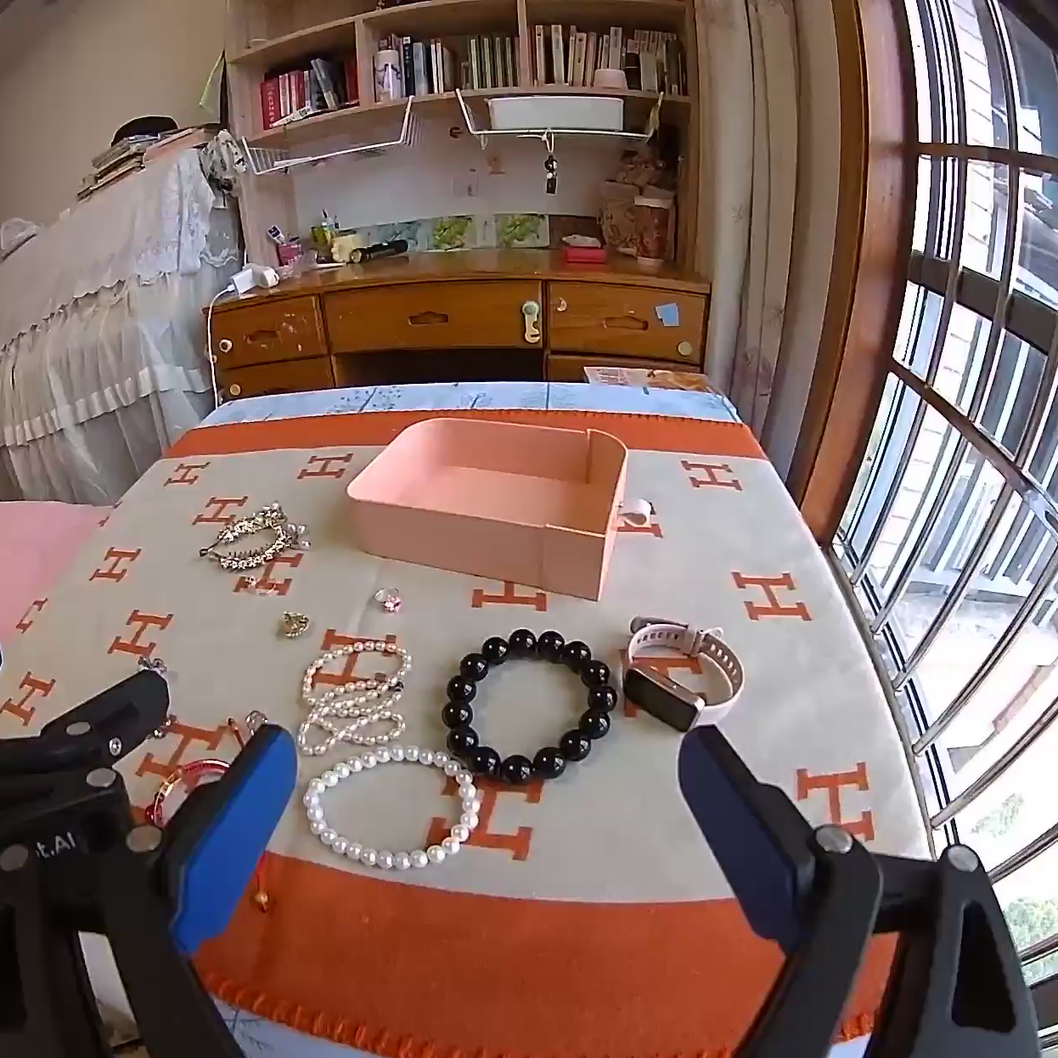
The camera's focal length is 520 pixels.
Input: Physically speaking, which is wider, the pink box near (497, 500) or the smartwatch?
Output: pink box
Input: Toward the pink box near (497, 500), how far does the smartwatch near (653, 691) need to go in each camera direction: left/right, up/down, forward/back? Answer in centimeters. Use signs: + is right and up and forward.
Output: [-7.4, +11.7, +15.4]
